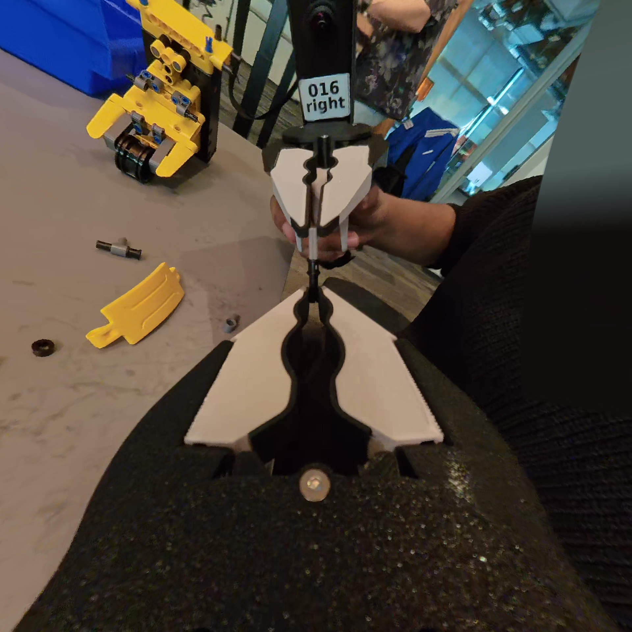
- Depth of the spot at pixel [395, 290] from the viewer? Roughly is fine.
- 222 cm
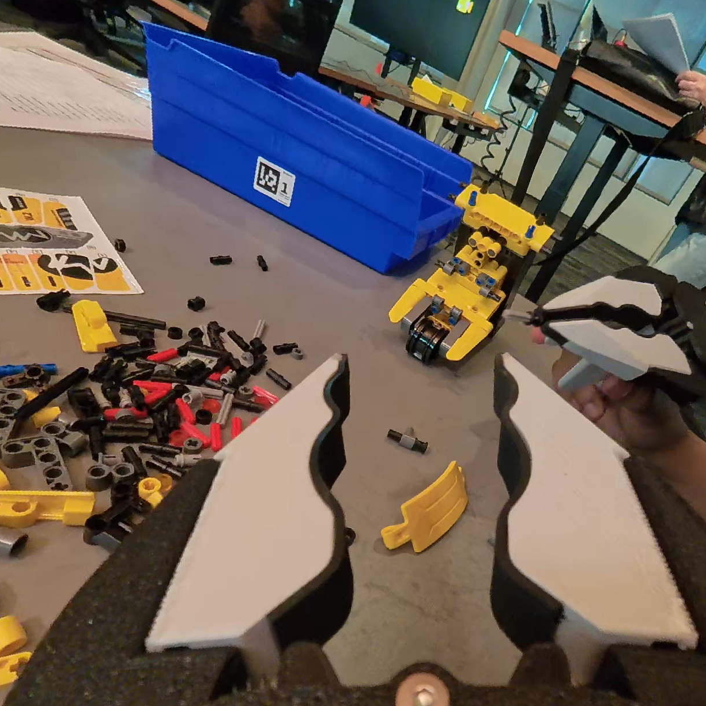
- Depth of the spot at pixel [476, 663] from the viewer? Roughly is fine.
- 17 cm
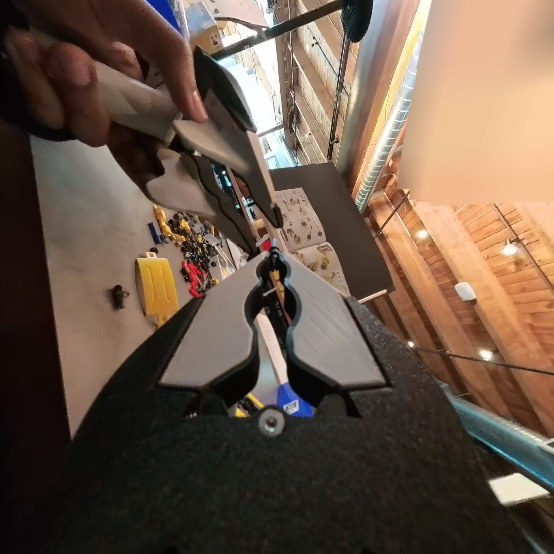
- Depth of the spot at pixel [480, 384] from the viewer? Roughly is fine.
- 394 cm
